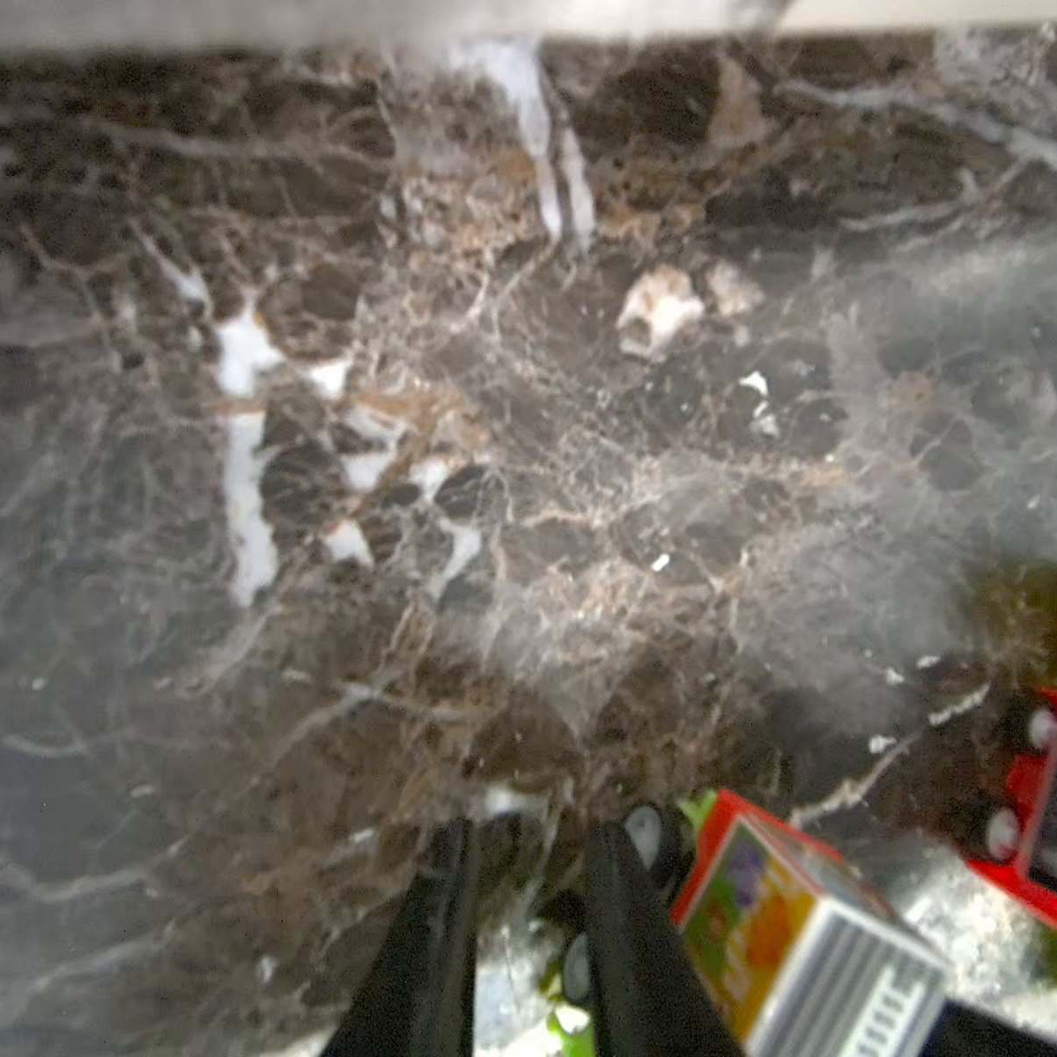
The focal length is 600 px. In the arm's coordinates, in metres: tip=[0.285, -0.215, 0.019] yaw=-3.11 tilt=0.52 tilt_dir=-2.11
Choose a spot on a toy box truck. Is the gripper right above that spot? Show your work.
Toy box truck: at (800, 944)
Where the gripper would land: (522, 828)
Gap right in the picture ≈ 0.023 m
Gap up in the picture ≈ 0.002 m
Picture right, in the arm's axes = (cos(yaw), sin(yaw)) = (cos(-3.11), sin(-3.11)) = (-1.000, -0.032)
Picture up, in the arm's axes = (-sin(yaw), cos(yaw)) = (0.032, -1.000)
Move = gap right * picture right + gap up * picture up = 0.023 * (-1.000, -0.032) + 0.002 * (0.032, -1.000) = (-0.023, -0.003) m
New position = tip + move = (0.285, -0.215) + (-0.023, -0.003) = (0.262, -0.218) m
Distance to move = sqrt((-0.023)^2 + (-0.003)^2) = 0.023 m
Lined up (within 0.02 m)? 0.023 >= 0.02, so no
